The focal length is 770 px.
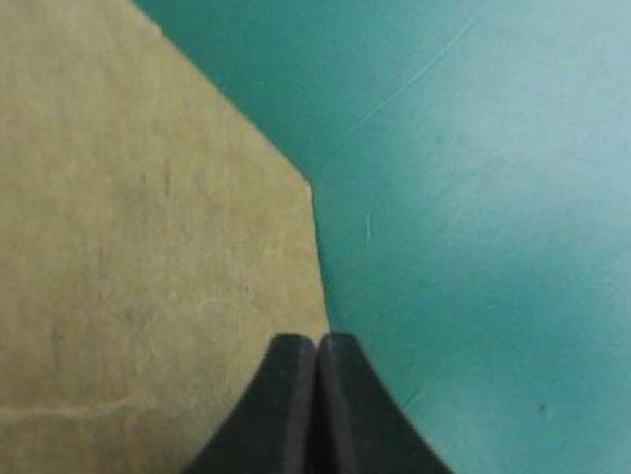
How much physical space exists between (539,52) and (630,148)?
1.61 inches

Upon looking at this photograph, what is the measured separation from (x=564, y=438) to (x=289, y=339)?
0.498 ft

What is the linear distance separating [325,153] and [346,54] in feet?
0.11

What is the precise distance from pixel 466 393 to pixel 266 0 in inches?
5.87

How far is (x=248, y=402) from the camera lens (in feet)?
0.32

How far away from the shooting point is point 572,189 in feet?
0.79

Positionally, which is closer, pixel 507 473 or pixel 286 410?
pixel 286 410

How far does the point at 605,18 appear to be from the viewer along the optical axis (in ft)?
0.79

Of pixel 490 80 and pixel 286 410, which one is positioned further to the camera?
pixel 490 80

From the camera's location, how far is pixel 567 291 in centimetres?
24.0

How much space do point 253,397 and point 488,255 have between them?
16.2cm

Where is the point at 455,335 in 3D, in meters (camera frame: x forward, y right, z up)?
(0.249, 0.044, -0.031)

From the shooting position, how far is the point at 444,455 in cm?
24.8

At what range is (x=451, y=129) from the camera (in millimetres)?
252

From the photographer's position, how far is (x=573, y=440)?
0.24 metres

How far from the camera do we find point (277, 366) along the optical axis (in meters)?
0.11

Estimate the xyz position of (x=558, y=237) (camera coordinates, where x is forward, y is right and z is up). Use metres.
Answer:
(0.242, 0.075, 0.000)

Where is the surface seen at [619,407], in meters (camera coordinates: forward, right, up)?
(0.234, 0.089, -0.050)

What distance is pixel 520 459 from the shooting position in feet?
0.79

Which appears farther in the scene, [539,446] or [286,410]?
[539,446]

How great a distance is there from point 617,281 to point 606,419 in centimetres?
4.1
